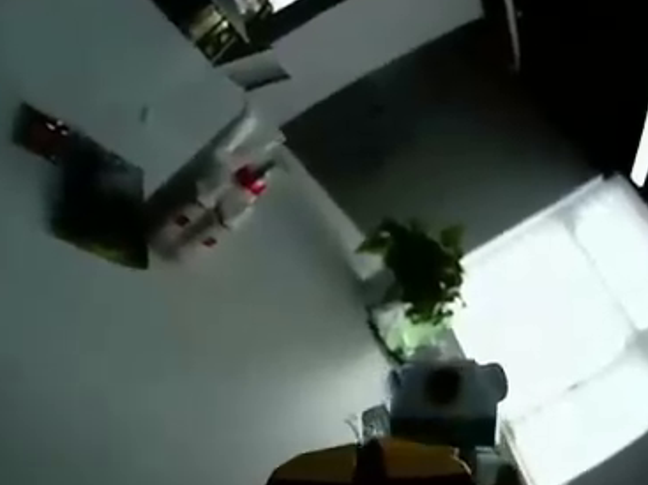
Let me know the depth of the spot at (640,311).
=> 188.5 cm
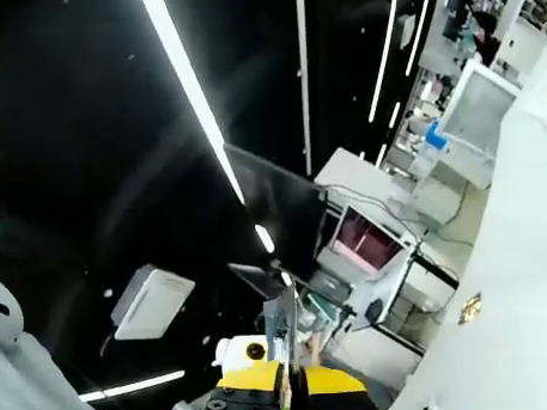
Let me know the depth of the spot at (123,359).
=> 253.0 cm
